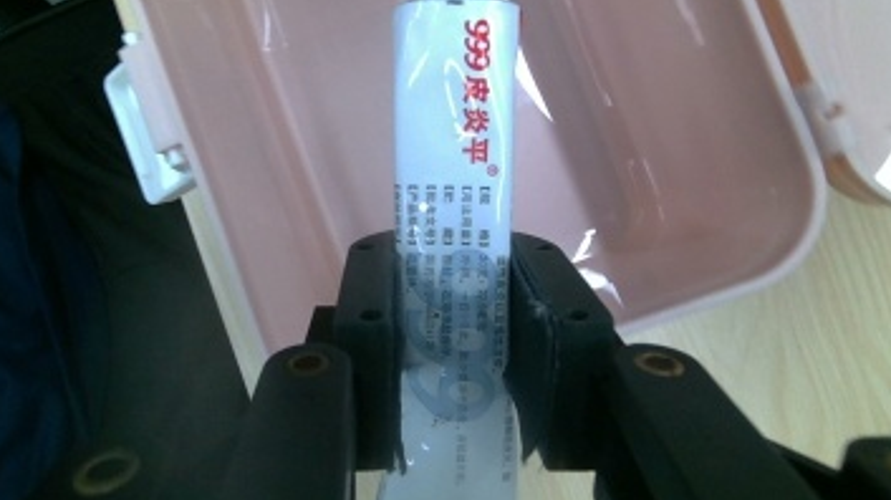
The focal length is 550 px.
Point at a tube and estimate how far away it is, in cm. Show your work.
Pixel: (455, 172)
Edge pixels: (396, 245), (510, 250)
Size in the image = sqrt((510 - 396)**2 + (250 - 245)**2) = 114 px
Actual size ~ 2.0 cm
Depth = focal length * actual size / size in the image = 550 * 2.0 / 114 = 9.6 cm
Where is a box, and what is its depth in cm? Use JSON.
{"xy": [647, 135], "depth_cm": 26.4}
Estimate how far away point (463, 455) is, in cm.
9.8
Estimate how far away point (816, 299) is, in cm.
25.9
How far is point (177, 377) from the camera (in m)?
0.344
